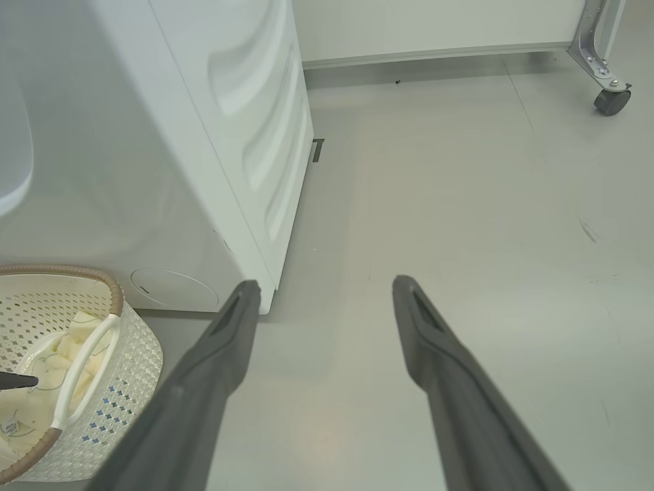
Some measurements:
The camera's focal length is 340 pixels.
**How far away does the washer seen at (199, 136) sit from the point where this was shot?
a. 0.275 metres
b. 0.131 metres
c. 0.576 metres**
a.

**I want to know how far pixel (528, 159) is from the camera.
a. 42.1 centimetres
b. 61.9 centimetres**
b.

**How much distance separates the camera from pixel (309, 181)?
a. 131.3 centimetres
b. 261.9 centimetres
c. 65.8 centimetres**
c.

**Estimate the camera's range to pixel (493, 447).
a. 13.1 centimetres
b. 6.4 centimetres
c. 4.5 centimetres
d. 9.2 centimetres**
b.

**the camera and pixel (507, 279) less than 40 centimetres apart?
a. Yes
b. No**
b.

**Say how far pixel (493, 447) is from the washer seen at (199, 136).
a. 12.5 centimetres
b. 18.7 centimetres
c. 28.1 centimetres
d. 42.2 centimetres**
c.

